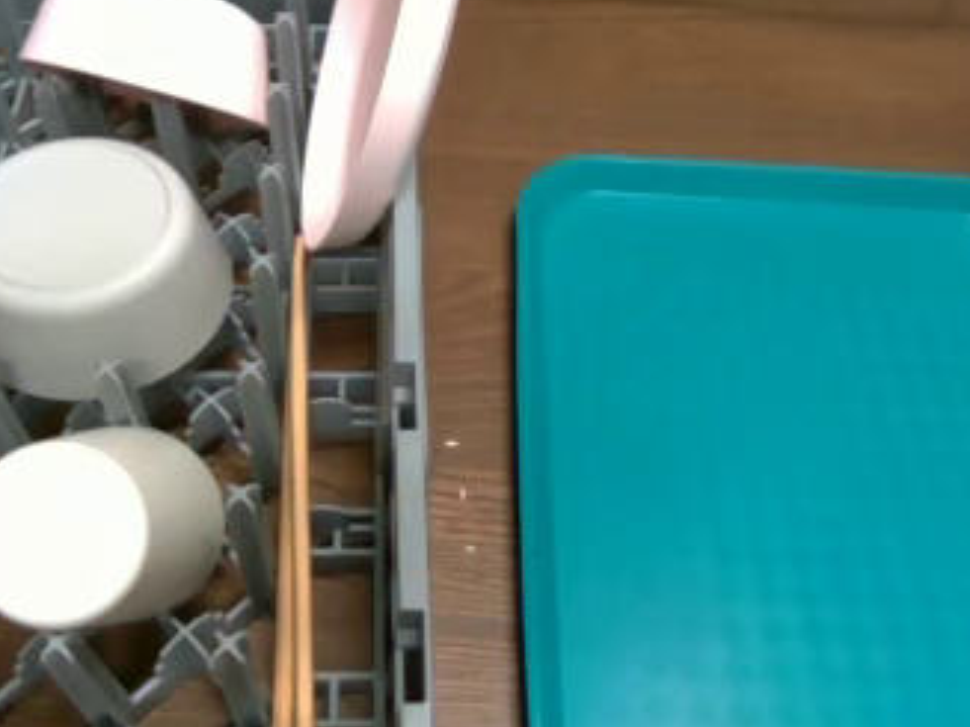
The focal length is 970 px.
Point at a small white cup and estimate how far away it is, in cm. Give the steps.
Position in the image: (96, 508)
Opposite edges: (79, 435), (104, 623)
Size in the image = sqrt((104 - 79)**2 + (623 - 435)**2) = 190 px
Real size ~ 5.8 cm
Depth = focal length * real size / size in the image = 970 * 5.8 / 190 = 29.6 cm
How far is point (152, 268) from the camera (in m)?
0.37
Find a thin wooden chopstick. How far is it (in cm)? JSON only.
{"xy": [301, 259], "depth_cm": 43.4}
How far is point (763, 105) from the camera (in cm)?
59.6
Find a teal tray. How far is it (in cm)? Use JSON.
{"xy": [861, 556], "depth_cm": 43.1}
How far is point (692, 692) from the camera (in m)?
0.40
